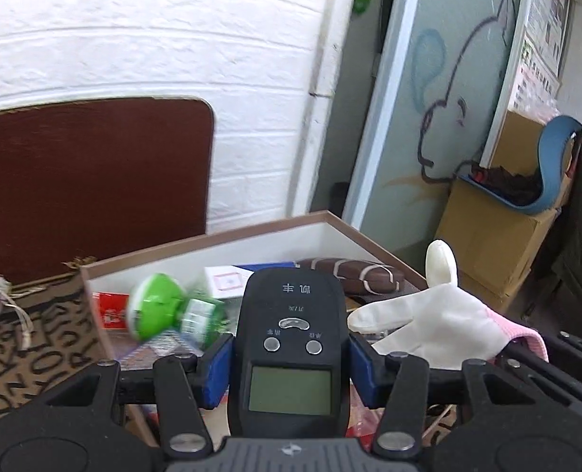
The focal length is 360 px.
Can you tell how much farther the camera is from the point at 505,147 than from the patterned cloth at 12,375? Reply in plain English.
The gap is 34.1 inches.

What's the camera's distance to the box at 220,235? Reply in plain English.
About 14.1 inches from the camera.

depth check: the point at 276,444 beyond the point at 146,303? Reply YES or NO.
NO

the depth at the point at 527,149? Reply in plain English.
The point at 527,149 sits about 41.5 inches away.

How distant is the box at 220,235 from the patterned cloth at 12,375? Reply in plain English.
About 11.0 inches.

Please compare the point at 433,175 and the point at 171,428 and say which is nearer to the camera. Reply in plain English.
The point at 171,428, it seems.

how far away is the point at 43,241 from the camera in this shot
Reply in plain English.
The depth is 14.5 inches.

